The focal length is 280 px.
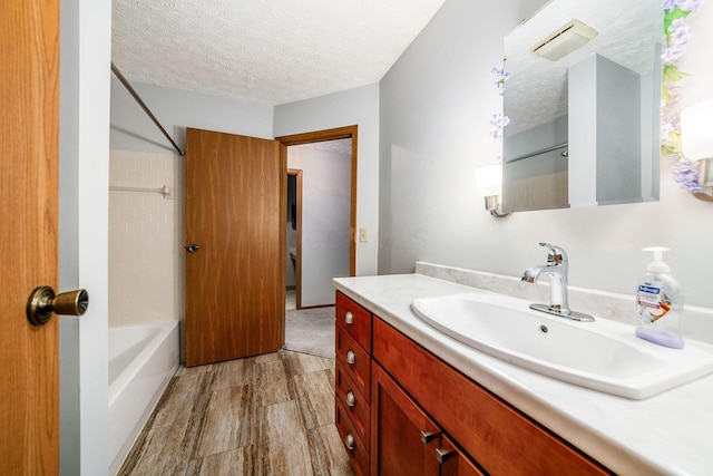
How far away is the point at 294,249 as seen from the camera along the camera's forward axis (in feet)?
16.3

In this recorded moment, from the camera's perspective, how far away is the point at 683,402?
1.27 feet

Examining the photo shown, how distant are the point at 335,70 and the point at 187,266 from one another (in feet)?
6.17

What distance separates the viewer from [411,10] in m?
1.51

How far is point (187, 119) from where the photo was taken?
236 cm

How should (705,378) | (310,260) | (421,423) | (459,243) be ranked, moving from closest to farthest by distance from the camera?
1. (705,378)
2. (421,423)
3. (459,243)
4. (310,260)

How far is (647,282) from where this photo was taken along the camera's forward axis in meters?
0.59

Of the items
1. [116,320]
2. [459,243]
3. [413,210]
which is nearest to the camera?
[459,243]

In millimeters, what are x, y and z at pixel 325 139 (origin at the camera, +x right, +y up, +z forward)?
(-273, 873, 2469)

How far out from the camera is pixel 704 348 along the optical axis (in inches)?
22.2

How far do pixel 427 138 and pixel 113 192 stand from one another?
2.31 m

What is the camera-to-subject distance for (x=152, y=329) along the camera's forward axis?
211cm

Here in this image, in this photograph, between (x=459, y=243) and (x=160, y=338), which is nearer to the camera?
(x=459, y=243)

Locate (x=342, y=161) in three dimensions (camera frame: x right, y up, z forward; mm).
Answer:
(-203, 1119, 4035)

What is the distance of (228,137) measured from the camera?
2273mm

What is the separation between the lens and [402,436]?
76 centimetres

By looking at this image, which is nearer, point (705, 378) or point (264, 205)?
point (705, 378)

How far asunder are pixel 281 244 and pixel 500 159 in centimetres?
192

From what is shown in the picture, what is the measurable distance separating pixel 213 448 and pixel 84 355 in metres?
1.12

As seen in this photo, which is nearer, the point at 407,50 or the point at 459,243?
the point at 459,243

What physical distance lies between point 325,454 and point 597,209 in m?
1.50

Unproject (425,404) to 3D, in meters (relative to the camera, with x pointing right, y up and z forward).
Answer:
(0.16, -0.39, 0.65)

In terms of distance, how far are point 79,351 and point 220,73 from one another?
2.16m
